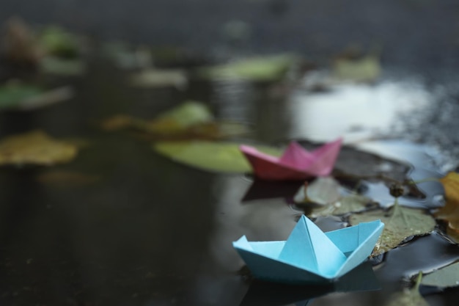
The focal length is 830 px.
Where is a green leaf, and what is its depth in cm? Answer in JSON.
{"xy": [210, 155], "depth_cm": 81.5}
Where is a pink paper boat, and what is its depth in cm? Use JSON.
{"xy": [293, 161], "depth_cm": 73.2}
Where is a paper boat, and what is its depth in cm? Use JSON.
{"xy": [310, 252], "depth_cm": 58.4}
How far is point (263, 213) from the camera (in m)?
0.691
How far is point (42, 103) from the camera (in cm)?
103.8
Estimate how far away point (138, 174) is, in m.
0.793
